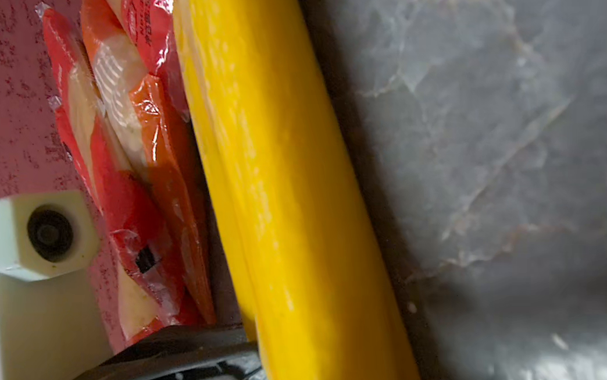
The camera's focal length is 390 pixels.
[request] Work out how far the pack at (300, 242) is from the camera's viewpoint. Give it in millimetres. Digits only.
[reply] 89
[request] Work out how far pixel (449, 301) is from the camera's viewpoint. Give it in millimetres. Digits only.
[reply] 80
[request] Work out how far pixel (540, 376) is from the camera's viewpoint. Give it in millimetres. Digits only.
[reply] 61
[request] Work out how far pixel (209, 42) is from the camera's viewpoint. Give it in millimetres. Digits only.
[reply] 111
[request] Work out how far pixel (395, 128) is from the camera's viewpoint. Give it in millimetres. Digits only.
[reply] 91
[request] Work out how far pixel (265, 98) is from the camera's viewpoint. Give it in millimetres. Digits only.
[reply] 98
